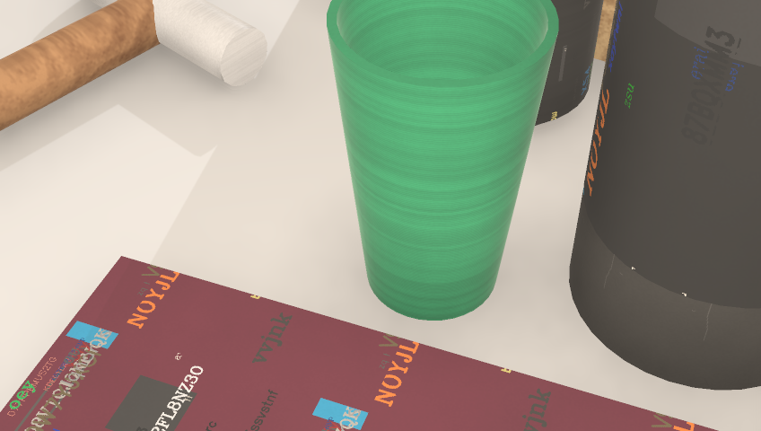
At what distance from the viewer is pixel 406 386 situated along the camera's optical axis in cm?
31.5

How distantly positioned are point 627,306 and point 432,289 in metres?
0.062

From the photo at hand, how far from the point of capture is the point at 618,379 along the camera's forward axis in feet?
1.090

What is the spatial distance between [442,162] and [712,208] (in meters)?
0.075

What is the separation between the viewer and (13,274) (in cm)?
36.7

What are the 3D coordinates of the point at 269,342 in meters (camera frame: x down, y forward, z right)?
(0.040, 0.327, -0.035)

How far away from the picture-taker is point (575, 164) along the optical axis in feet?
1.338

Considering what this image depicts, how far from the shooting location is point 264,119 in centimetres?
42.9

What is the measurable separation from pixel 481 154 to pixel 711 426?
11.4cm

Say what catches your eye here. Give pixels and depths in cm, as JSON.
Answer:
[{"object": "cup", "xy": [438, 137], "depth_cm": 28.4}]

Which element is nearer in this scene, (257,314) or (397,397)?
(397,397)

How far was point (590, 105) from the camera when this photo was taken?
435 millimetres

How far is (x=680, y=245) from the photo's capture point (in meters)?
0.293

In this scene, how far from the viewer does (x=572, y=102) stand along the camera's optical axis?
0.420m

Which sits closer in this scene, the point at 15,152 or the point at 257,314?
the point at 257,314

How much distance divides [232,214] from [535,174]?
4.67 inches

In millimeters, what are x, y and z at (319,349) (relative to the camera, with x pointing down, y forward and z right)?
(42, 325, -19)
